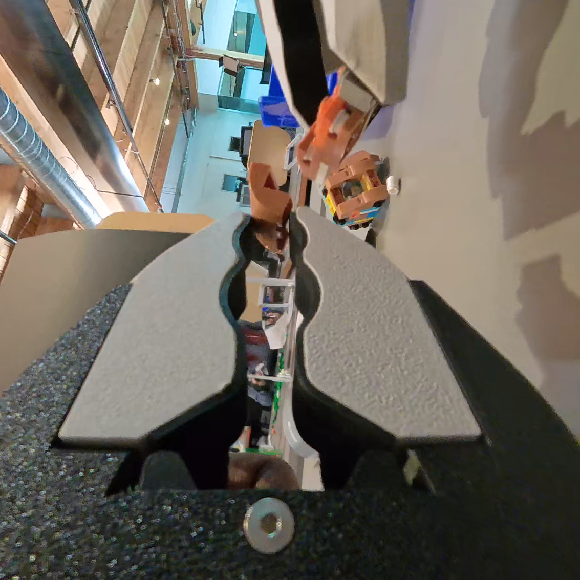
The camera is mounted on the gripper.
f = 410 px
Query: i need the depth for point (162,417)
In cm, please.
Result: 6.8
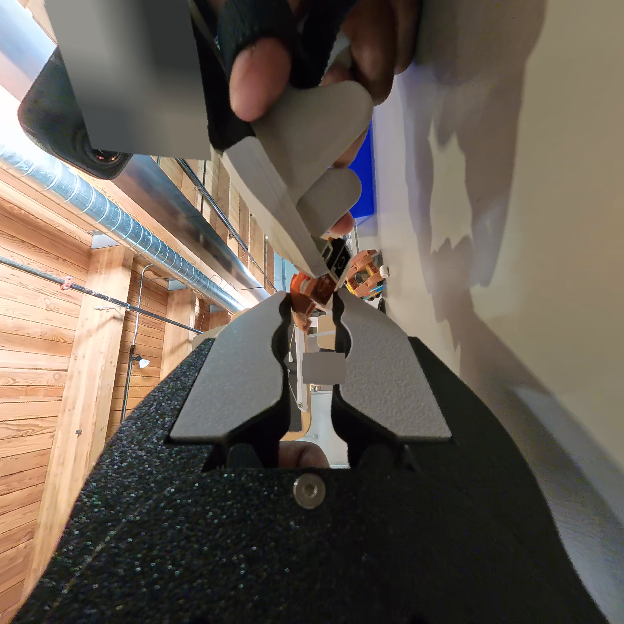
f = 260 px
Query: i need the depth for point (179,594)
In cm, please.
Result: 3.8
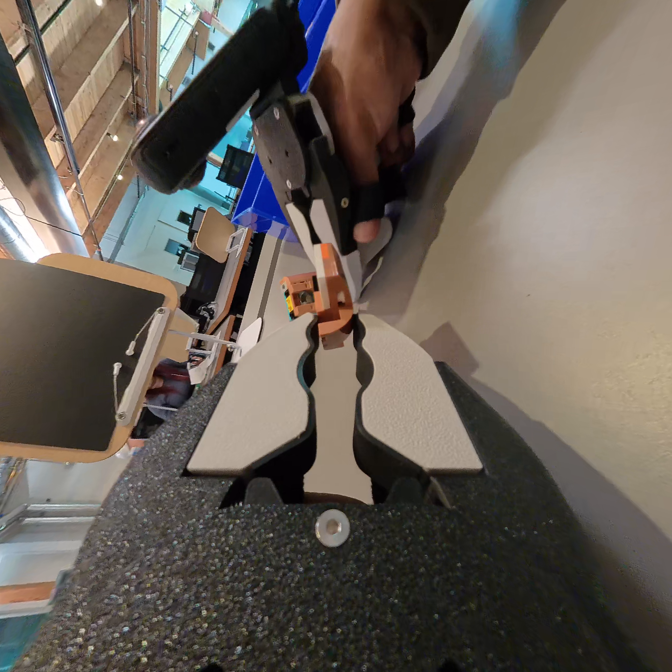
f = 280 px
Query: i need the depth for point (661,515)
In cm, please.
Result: 7.9
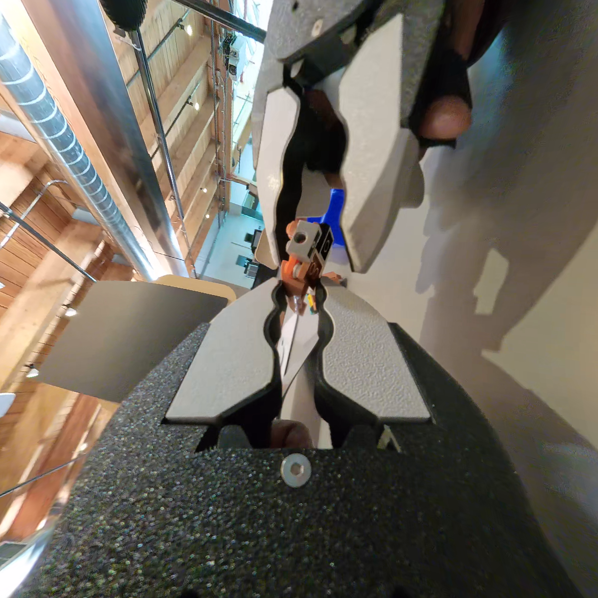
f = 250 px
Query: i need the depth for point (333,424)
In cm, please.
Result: 7.5
